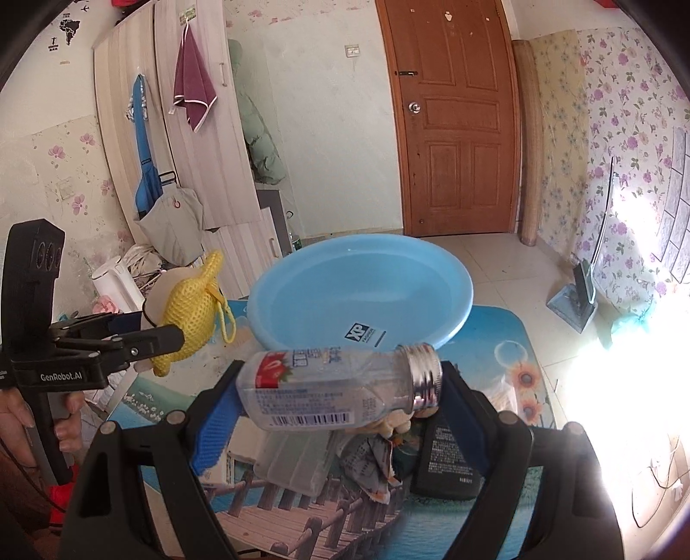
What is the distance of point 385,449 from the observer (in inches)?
7.43

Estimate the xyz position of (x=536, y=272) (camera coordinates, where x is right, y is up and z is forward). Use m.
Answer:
(1.142, 0.105, 1.241)

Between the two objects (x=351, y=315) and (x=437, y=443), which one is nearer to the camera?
(x=437, y=443)

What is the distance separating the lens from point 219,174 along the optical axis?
0.835 meters

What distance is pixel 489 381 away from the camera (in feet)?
0.836

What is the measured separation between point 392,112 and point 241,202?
1.039 metres

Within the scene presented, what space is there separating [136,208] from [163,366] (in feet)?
3.138

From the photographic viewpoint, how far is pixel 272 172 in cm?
118.9

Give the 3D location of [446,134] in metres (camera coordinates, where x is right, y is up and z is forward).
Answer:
(0.640, 0.953, 1.312)

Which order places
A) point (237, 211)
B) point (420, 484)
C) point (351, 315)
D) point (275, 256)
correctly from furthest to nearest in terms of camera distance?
point (275, 256), point (237, 211), point (351, 315), point (420, 484)

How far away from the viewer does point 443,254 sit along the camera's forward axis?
12.47 inches

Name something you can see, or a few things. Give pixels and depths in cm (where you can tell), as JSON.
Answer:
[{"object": "black packet", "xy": [448, 461], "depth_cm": 17.2}, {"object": "light blue basin", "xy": [367, 284], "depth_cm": 39.9}, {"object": "crumpled wrapper", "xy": [374, 465], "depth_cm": 18.0}, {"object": "clear plastic bottle", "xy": [328, 387]}, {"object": "clear plastic box", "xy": [298, 465]}, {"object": "brown wooden door", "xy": [457, 129], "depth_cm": 128.4}]

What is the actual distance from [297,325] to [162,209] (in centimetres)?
82.2

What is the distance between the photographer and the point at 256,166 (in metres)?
1.169

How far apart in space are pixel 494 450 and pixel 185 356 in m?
0.181

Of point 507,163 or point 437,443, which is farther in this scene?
point 507,163

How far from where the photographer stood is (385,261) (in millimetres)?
385

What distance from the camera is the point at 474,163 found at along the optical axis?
1399mm
